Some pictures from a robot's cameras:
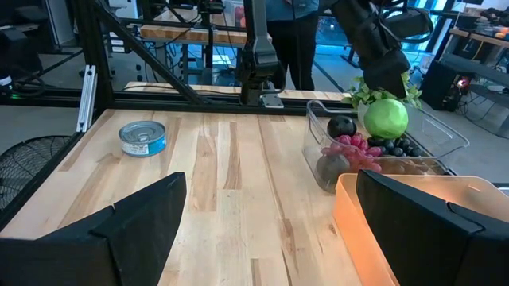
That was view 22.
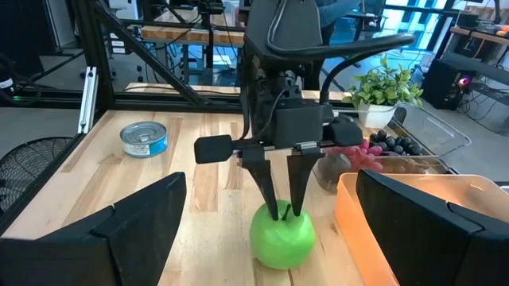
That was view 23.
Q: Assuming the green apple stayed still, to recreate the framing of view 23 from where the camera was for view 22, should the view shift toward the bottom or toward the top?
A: toward the top
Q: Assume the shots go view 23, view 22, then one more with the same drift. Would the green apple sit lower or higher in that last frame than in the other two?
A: higher
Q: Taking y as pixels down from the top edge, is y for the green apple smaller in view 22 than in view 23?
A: yes
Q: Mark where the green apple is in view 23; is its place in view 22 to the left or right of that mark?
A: right
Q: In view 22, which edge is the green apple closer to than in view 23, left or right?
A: right
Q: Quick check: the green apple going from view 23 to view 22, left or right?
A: right
